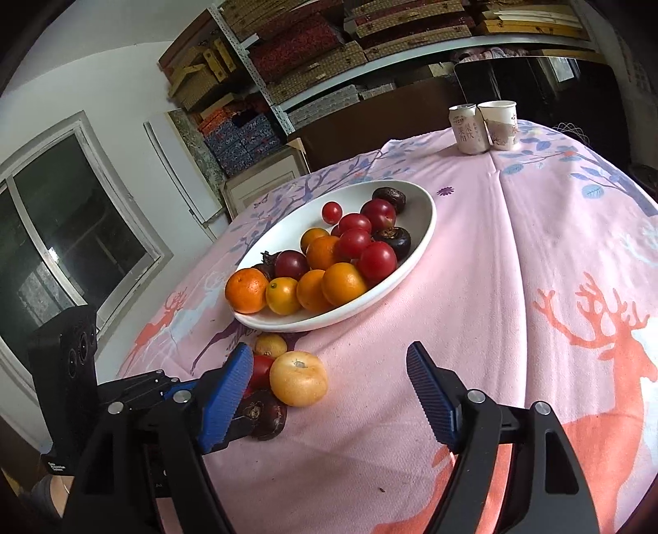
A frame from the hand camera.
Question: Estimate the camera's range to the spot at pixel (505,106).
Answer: 26.3 cm.

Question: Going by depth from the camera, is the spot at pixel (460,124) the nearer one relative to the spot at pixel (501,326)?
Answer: No.

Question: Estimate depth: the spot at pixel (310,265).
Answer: 25.5 cm.

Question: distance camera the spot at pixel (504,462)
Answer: 8.0 cm.

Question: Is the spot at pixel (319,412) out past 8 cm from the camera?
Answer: Yes.

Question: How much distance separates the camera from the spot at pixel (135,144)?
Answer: 101.1 cm.

